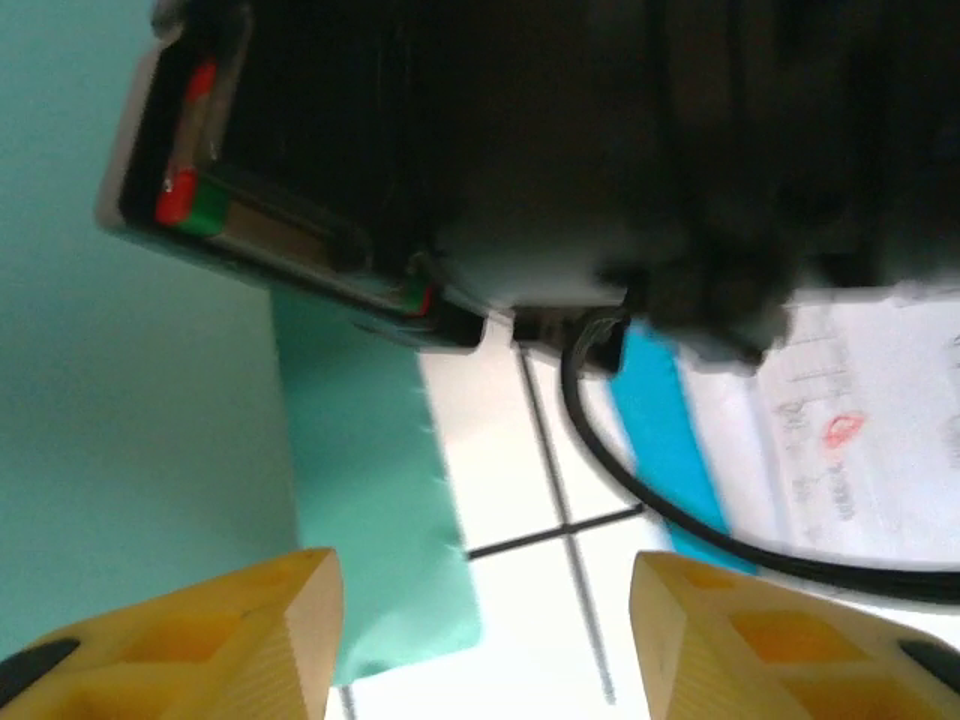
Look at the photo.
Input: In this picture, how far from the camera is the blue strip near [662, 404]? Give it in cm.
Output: 24
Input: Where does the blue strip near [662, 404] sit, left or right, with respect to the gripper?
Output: right
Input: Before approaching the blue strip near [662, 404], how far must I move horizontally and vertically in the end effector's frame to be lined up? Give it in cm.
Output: right 7 / down 5
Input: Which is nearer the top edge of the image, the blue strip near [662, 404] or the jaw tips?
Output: the blue strip near [662, 404]
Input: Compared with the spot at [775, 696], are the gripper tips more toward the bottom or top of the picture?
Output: top
